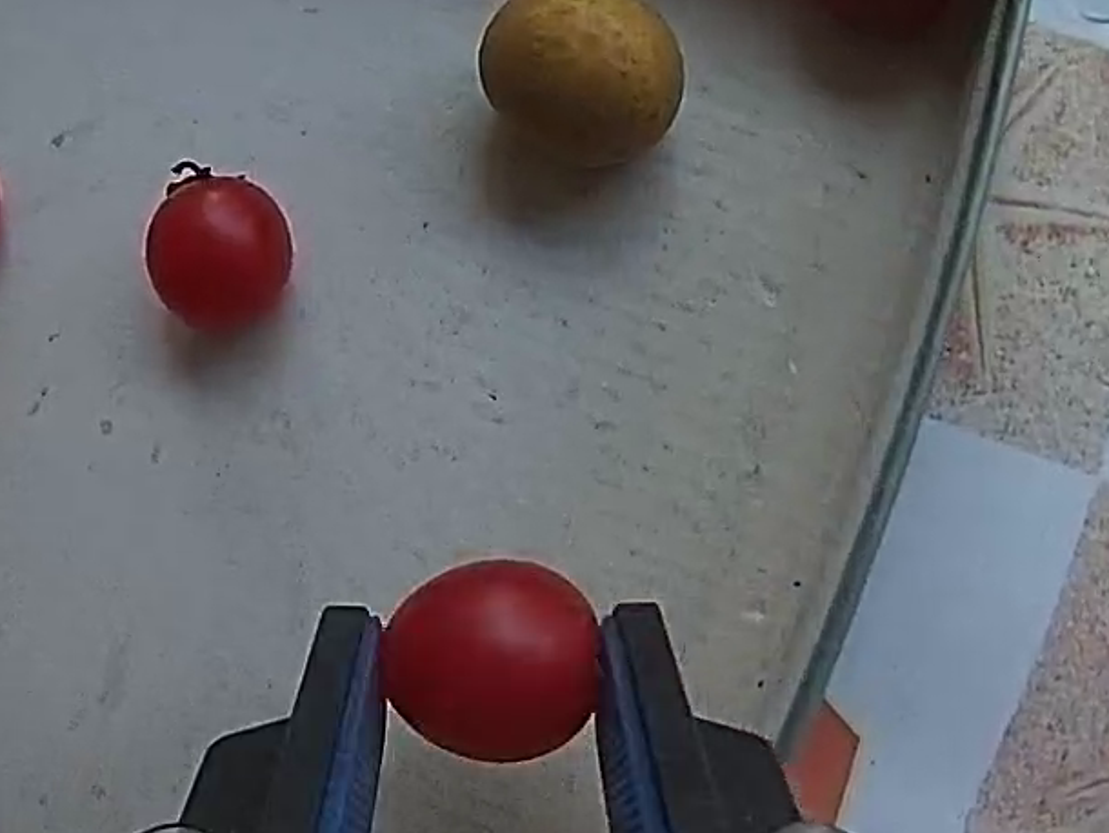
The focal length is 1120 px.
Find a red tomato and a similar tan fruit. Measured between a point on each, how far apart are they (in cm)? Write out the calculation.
Red tomato: at (486, 650), depth ≈ 11.4 cm
Similar tan fruit: at (577, 59), depth ≈ 13.9 cm
Difference in the image plane ≈ 7.0 cm
Depth difference = 13.9 - 11.4 = 2.5 cm
Straight-line distance = √(difference in the image plane² + depth difference²) = √(7.0² + 2.5²) = 7.4 cm
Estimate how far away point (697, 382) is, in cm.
15.6
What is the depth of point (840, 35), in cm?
15.5
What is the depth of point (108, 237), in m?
0.178
